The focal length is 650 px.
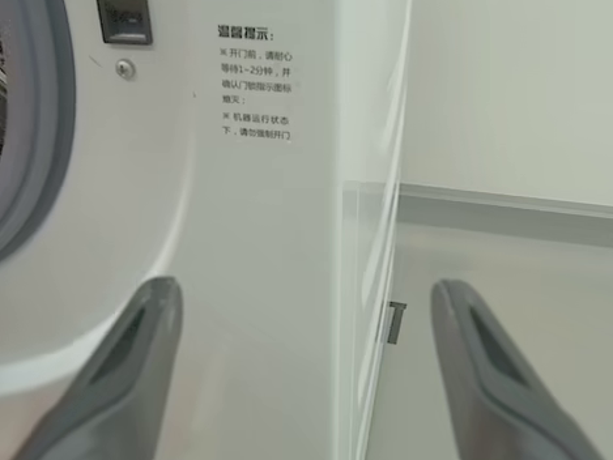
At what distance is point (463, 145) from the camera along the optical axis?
0.844m

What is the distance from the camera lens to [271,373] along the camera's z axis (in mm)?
309

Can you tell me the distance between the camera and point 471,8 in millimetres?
745

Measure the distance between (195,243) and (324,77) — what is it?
3.71 inches

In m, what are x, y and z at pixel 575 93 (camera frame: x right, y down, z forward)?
(0.318, -0.161, 0.774)

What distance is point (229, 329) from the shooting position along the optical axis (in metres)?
0.298

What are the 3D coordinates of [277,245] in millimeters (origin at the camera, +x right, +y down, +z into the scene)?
(-12, 6, 267)

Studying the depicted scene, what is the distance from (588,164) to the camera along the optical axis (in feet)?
2.695

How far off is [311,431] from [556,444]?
0.269m

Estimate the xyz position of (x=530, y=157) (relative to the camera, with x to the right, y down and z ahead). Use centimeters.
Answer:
(28.4, -9.2, 83.3)

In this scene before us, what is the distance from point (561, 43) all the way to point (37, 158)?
25.28 inches

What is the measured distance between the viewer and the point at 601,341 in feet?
2.395

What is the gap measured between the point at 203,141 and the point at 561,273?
70.2cm

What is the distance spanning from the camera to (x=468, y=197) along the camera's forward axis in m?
0.886

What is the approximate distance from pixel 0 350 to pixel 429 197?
25.53 inches

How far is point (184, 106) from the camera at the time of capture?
25.2 centimetres

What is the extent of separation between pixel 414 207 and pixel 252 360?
2.305 feet

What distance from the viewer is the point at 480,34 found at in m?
0.759
